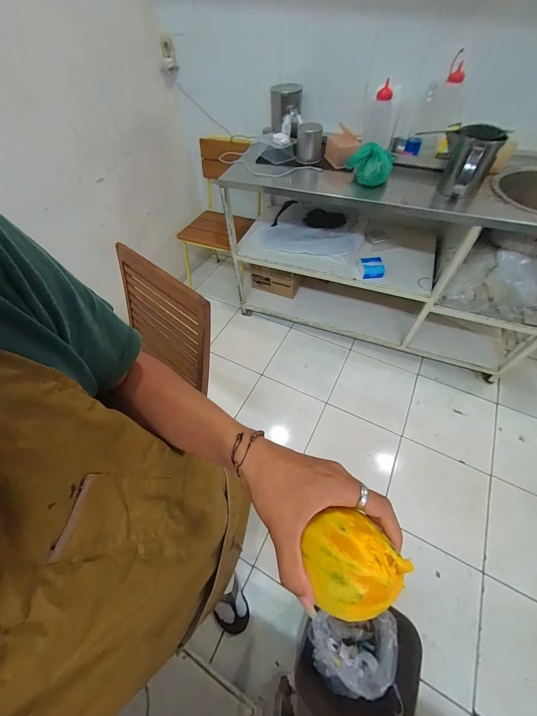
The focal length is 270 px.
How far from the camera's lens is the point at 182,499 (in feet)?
1.06

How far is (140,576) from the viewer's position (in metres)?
0.24

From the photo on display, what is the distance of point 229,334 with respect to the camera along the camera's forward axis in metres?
1.86

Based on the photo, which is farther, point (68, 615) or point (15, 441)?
point (68, 615)

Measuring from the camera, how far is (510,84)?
3.847 ft

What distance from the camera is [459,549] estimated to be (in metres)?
1.11

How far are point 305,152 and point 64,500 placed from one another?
1.44m

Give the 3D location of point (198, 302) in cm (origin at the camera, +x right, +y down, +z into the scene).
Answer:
(-18.1, -14.4, 70.9)

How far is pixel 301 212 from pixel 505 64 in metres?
0.95

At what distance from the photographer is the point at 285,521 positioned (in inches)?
9.53

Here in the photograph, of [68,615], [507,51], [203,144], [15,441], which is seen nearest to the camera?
[15,441]

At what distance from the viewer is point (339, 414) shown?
1.50m

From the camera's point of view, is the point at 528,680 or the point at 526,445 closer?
the point at 528,680

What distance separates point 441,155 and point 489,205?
14.40 inches

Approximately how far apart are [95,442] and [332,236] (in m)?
1.49

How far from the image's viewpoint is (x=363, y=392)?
154.4 centimetres

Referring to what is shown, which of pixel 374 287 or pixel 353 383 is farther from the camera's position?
pixel 353 383

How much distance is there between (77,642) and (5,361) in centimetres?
19.1

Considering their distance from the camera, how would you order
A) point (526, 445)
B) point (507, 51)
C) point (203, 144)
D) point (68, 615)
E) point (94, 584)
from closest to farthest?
point (68, 615)
point (94, 584)
point (507, 51)
point (526, 445)
point (203, 144)

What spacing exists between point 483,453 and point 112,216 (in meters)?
2.30

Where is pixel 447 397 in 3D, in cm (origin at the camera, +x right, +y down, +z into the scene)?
(98.4, 21.8, 149.4)

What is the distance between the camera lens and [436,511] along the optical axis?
1.22 meters

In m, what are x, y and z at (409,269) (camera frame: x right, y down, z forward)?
(0.693, -0.435, 1.332)
